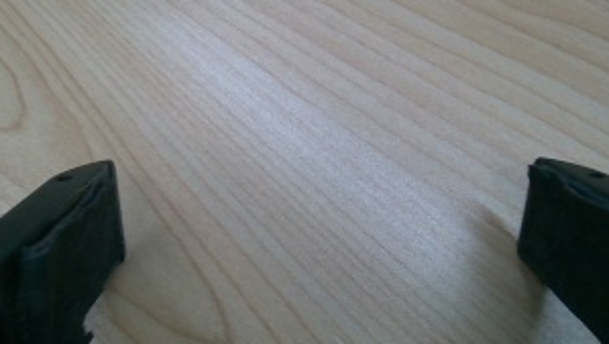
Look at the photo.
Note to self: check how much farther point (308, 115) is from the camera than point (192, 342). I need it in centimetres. 2.4 centimeters
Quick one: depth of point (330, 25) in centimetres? 12.7 centimeters
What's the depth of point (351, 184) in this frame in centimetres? 10.6 centimeters
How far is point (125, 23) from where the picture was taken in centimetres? 12.4 centimeters
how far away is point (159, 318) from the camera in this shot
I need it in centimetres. 9.1 centimeters
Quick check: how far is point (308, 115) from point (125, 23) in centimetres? 6.1 centimeters
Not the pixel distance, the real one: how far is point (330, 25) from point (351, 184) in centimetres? 5.0 centimeters
